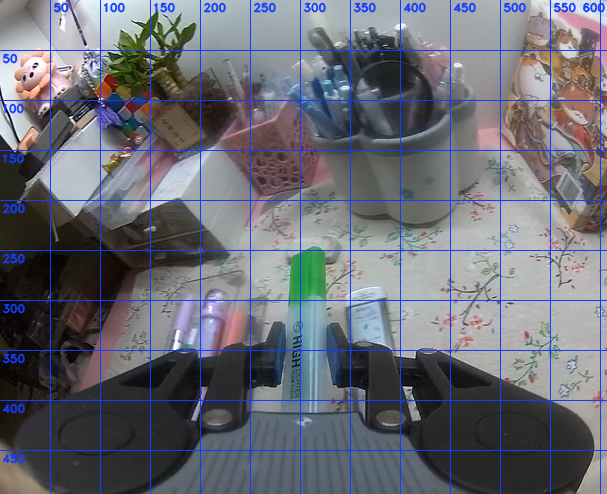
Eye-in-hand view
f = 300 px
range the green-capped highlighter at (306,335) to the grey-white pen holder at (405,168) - 13.9 centimeters
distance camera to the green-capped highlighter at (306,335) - 13.7 centimeters
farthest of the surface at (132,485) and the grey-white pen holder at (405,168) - the grey-white pen holder at (405,168)
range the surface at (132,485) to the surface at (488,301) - 21.9 centimeters
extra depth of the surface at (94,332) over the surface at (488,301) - 33.1 centimeters
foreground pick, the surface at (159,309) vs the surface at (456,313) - the surface at (456,313)
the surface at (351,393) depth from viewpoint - 18.4 centimeters
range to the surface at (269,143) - 31.4 centimeters
